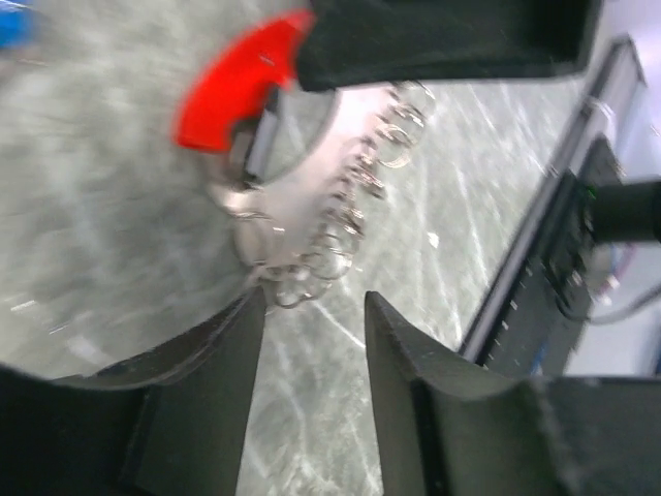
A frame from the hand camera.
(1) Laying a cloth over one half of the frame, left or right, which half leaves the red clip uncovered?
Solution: Right
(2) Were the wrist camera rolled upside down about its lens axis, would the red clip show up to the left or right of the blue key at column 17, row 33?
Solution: Left
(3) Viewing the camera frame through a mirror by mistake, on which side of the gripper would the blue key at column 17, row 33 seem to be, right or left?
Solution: Right
